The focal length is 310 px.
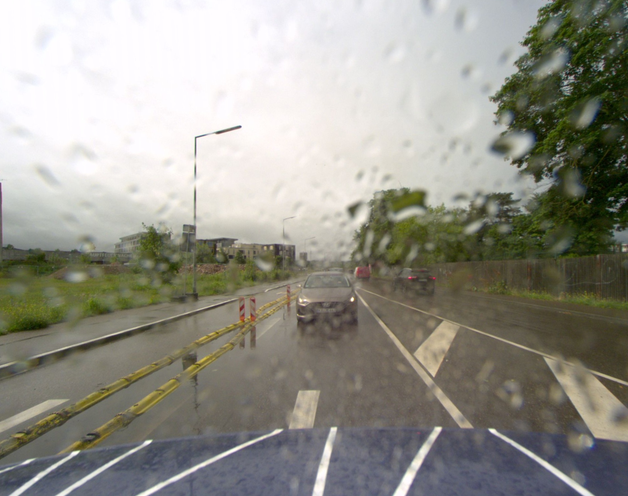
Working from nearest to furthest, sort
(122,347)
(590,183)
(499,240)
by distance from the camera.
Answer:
1. (122,347)
2. (590,183)
3. (499,240)

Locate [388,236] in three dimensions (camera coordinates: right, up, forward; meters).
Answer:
(9.59, 1.34, 38.88)

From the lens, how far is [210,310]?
12741 millimetres

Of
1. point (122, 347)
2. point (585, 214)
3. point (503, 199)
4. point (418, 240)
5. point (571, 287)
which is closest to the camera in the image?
point (122, 347)

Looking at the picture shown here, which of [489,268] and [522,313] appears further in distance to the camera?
[489,268]

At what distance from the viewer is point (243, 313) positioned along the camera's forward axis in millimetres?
8898

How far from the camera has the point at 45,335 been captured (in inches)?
308

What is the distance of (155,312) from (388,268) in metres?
40.7

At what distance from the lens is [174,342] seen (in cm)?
747

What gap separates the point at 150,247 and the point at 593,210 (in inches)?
1298

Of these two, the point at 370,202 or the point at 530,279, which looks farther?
the point at 370,202

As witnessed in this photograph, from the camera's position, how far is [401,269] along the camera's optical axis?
1573 inches

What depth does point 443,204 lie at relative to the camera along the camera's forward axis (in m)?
34.0

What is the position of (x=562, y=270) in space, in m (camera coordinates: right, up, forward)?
(11.60, -1.04, 13.55)

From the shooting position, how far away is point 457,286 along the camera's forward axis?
862 inches

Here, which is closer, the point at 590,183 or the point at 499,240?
the point at 590,183

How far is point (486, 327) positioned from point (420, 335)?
8.33 feet

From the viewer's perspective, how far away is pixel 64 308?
12.0m

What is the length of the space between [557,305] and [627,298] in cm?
236

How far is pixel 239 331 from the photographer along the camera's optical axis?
845cm

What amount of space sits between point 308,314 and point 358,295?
10265mm

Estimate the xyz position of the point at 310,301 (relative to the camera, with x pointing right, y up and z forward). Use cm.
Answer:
(-7, -149, 839)

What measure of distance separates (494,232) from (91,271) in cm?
7459
